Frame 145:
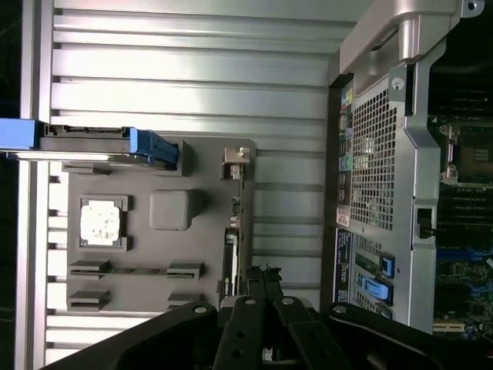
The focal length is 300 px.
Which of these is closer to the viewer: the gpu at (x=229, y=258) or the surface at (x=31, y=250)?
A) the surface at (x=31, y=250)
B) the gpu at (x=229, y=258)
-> B) the gpu at (x=229, y=258)
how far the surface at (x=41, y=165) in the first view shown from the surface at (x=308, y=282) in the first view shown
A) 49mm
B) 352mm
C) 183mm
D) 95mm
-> B) 352mm
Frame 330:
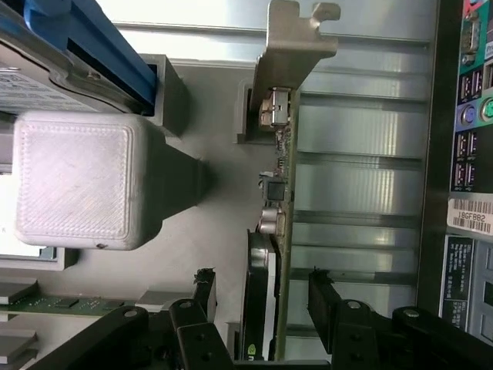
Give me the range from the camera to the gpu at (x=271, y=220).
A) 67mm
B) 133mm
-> B) 133mm
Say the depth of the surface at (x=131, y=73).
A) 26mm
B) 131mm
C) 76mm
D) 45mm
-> B) 131mm
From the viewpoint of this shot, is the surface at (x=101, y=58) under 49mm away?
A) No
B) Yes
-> A) No
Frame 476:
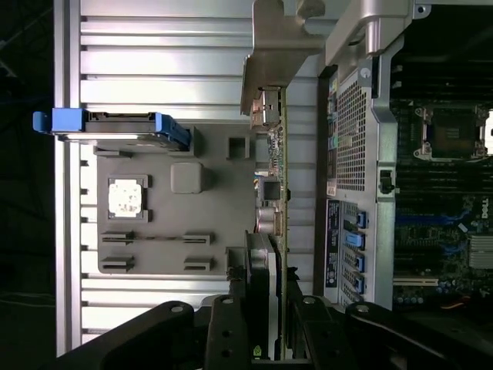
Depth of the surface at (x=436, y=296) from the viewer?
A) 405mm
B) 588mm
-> A) 405mm
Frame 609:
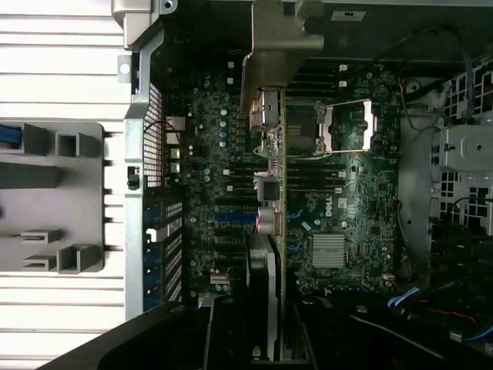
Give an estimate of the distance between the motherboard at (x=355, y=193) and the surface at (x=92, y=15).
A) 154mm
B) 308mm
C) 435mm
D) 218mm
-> C) 435mm
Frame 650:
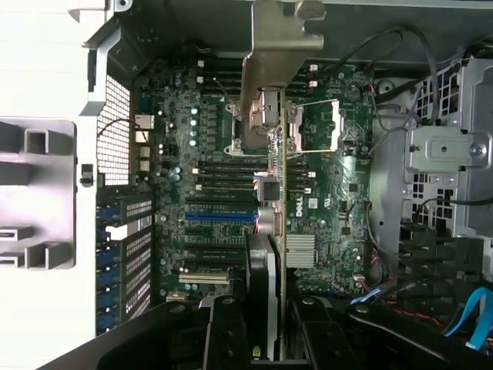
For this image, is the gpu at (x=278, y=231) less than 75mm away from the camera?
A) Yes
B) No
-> B) No
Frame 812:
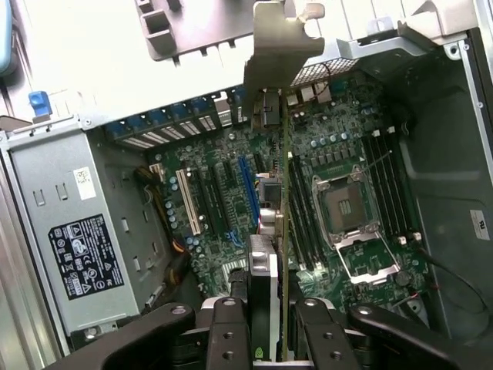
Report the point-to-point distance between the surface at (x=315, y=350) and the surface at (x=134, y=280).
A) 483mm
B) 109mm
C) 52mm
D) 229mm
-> D) 229mm
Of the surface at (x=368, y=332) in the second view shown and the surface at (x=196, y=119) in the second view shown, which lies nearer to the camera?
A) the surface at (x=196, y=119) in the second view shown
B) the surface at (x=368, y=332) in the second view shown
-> B) the surface at (x=368, y=332) in the second view shown
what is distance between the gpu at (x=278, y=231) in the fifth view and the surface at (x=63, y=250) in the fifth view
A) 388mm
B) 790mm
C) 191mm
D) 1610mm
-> A) 388mm
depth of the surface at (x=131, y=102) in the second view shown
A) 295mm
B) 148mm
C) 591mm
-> B) 148mm
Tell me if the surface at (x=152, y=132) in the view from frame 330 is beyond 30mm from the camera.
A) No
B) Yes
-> B) Yes
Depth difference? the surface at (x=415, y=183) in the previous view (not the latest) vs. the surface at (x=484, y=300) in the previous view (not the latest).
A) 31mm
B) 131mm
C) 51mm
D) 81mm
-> D) 81mm
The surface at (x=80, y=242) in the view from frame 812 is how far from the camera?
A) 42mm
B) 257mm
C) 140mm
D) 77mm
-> B) 257mm
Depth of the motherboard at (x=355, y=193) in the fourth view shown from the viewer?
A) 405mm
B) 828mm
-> A) 405mm
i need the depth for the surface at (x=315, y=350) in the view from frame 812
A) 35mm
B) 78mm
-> B) 78mm
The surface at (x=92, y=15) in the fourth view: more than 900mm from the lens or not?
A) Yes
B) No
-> B) No
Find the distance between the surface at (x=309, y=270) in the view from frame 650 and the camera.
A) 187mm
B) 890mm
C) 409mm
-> C) 409mm
